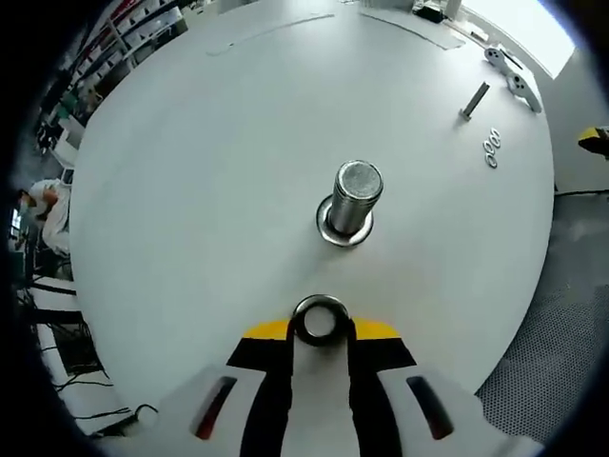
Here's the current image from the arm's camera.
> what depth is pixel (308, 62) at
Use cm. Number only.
18.8
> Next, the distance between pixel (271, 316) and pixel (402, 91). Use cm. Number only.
25.2
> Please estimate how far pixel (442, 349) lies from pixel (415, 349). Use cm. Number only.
2.5
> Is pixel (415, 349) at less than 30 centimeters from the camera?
Yes.
